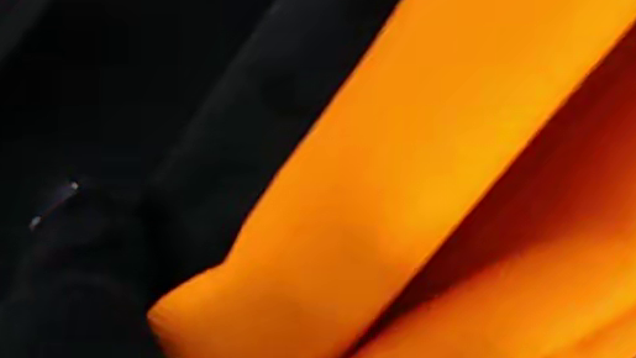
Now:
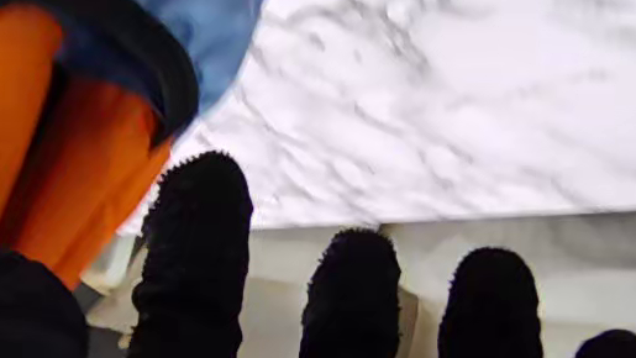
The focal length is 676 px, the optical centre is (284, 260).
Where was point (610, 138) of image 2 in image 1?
out of view
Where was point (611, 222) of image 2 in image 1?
out of view
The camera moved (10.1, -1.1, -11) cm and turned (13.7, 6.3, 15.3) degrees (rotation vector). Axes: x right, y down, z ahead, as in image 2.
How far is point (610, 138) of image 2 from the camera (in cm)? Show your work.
In image 1: out of view, so can't triangulate
Estimated depth ≈ 37.4 cm
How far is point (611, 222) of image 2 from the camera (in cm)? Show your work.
In image 1: out of view, so can't triangulate
Estimated depth ≈ 65.6 cm
